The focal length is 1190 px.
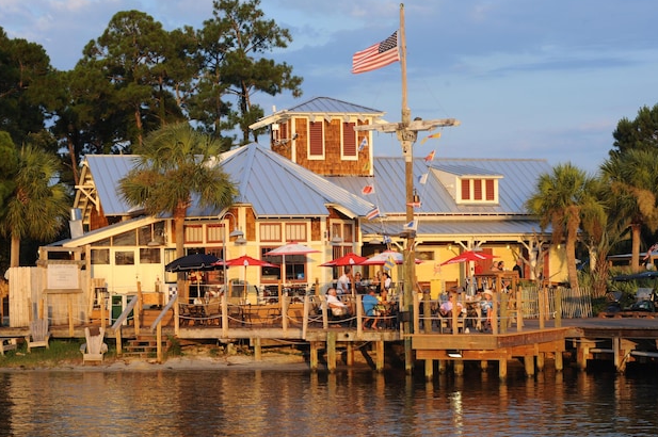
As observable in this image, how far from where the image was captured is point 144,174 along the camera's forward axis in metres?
44.5

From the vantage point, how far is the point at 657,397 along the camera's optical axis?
3342 centimetres

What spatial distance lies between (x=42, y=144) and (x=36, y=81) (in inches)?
134

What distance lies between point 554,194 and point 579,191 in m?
1.15

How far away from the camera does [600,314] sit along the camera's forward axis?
143ft

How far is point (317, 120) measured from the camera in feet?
177

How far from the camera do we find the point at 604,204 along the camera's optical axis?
166ft

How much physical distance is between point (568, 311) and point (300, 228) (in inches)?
421

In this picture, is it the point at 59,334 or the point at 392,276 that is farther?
the point at 392,276

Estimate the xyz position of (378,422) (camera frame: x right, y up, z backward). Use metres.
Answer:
(1.24, -5.16, -30.02)

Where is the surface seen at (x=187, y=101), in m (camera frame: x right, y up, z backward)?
(-8.44, 6.95, -70.84)

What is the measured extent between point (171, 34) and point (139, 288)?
102 ft

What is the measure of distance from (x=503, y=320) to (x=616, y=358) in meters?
5.08

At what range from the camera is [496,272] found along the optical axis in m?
43.6

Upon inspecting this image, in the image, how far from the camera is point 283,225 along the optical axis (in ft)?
151

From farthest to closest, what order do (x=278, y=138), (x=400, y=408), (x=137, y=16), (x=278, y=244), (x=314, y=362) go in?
(x=137, y=16) > (x=278, y=138) > (x=278, y=244) > (x=314, y=362) > (x=400, y=408)

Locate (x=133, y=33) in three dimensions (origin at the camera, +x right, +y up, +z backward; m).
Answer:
(-11.31, 10.72, -68.97)

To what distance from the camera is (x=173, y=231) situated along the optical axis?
153 ft

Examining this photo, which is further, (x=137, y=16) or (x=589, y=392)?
(x=137, y=16)

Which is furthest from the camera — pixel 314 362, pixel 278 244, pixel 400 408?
pixel 278 244

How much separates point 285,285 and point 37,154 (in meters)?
12.4

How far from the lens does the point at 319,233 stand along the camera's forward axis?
46.5 m
